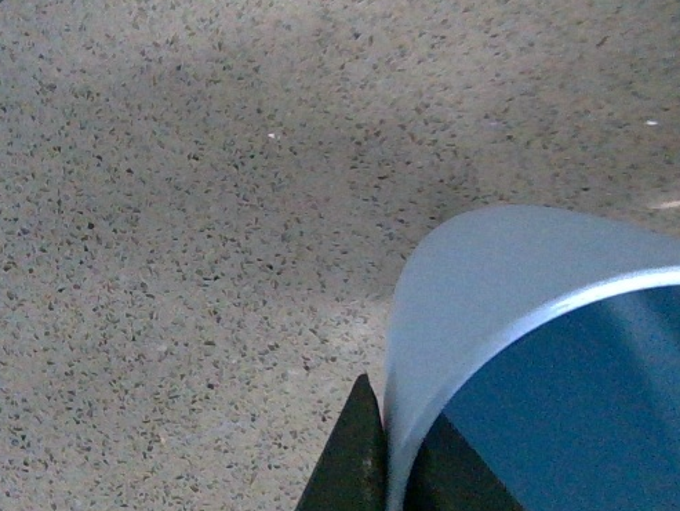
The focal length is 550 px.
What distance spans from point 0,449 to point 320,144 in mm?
171

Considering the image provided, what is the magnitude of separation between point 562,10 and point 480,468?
0.688ft

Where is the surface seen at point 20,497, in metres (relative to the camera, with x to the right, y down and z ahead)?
(-0.123, 0.093, 0.203)

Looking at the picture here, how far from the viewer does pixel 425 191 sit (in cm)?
21.9

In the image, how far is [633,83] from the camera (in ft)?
0.738

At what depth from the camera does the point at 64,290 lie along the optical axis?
0.209m

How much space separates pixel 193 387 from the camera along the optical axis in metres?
0.210

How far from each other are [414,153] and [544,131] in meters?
0.053

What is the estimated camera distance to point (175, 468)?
208mm

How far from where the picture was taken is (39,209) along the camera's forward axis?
21.0cm

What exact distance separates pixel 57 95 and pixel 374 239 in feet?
0.444

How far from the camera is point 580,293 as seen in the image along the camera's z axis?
6.9 cm

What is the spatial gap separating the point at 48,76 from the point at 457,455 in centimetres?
21.3

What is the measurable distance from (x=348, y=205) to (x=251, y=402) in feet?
0.282

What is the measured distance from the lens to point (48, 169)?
0.211 metres

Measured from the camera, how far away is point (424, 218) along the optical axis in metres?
0.219

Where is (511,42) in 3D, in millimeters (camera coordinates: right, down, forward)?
(68, -85, 223)

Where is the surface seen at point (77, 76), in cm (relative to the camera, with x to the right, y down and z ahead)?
(-10.2, -6.9, 21.4)
